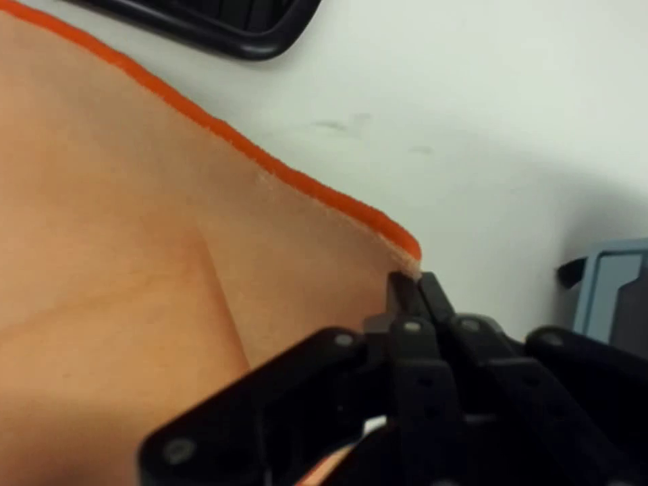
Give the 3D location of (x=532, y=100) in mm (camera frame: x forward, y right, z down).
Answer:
(385, 161, -110)

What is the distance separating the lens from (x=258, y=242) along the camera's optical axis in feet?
0.902

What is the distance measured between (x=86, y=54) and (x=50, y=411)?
0.613 feet

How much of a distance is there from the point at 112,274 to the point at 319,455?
190mm

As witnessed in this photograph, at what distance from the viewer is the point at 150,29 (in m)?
0.284

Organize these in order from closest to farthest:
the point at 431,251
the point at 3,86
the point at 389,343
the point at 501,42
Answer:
the point at 389,343 → the point at 3,86 → the point at 431,251 → the point at 501,42

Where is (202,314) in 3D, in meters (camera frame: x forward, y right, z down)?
(0.277, -0.068, 0.040)

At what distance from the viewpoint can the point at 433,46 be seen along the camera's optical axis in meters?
0.355

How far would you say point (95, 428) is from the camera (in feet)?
0.833

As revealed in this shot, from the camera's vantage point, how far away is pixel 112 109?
265mm

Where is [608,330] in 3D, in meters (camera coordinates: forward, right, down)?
(0.331, 0.189, 0.058)

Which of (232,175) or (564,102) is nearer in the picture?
(232,175)

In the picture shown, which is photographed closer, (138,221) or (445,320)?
(445,320)

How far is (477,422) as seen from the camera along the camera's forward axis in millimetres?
97

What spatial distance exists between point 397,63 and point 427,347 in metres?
0.271

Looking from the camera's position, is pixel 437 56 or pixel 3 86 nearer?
pixel 3 86

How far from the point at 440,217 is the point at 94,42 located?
0.782 feet

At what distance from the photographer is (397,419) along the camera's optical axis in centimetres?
8.8

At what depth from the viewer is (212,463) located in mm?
85

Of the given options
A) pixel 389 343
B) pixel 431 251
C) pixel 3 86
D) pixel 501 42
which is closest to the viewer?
pixel 389 343

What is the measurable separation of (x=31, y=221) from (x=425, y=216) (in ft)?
0.783

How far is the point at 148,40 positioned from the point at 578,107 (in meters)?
0.328

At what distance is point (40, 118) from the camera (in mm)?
255
